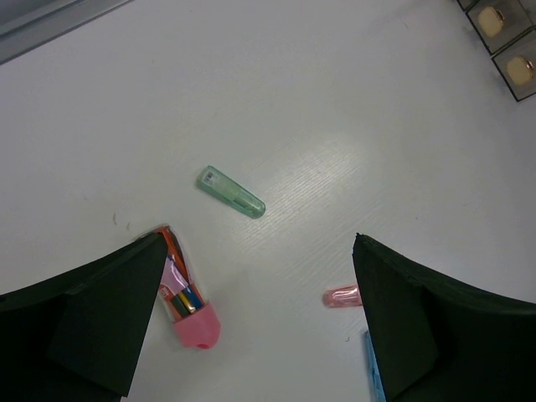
Operator: Would a ruler show the green capsule at x=232, y=192 as wider than 1 cm?
(A) Yes
(B) No
Robot: A
Operator: Sanity check: how long is the green capsule at x=232, y=192 really?
(A) 8.6 cm
(B) 4.8 cm
(C) 2.7 cm
(D) 15.3 cm
Robot: A
Operator: camera to the pink capsule at x=342, y=296 distance pls
(A) 8.3 cm
(B) 81.6 cm
(C) 17.8 cm
(D) 38.1 cm
Robot: D
Operator: How far off is the pink capsule at x=342, y=296 from the green capsule at x=232, y=192?
(A) 32.1 cm
(B) 17.5 cm
(C) 59.1 cm
Robot: B
